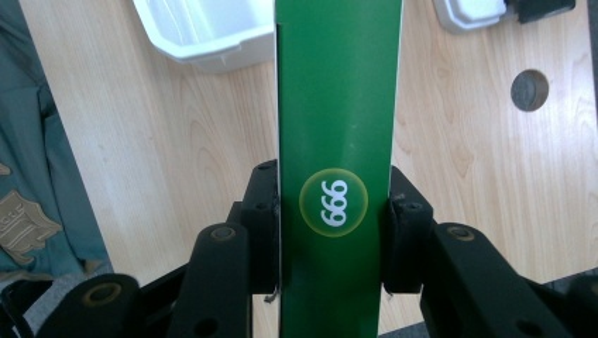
Question: What is the depth value of the surface at (342, 234)?
Answer: 8.1 centimetres.

Question: What is the depth value of the surface at (233, 162)?
Answer: 33.2 centimetres.

Question: What is the depth value of the surface at (581, 172)?
Answer: 38.4 centimetres.

Question: What is the depth value of the surface at (302, 214)?
Answer: 8.0 centimetres.

Question: What is the depth value of the surface at (560, 140)?
Answer: 37.5 centimetres.

